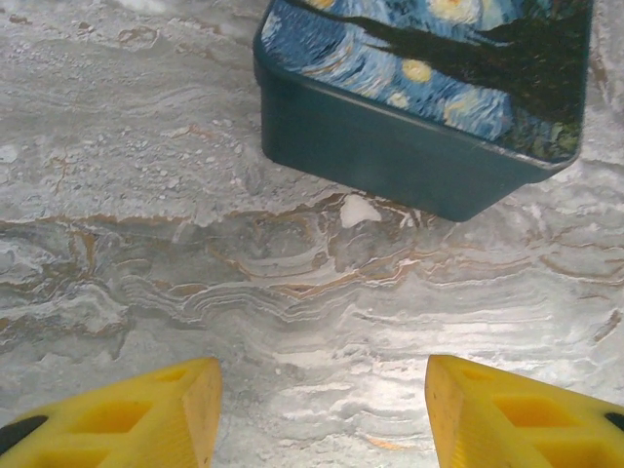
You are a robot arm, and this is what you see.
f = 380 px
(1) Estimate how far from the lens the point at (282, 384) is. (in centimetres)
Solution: About 17.6 cm.
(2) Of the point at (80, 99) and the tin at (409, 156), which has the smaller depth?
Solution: The tin at (409, 156).
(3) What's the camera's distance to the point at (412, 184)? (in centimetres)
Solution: About 18.3 cm.
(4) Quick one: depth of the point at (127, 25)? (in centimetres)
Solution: About 21.7 cm.
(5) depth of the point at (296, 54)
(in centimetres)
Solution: About 13.7 cm.
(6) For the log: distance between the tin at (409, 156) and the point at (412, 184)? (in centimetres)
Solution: About 2.6 cm.
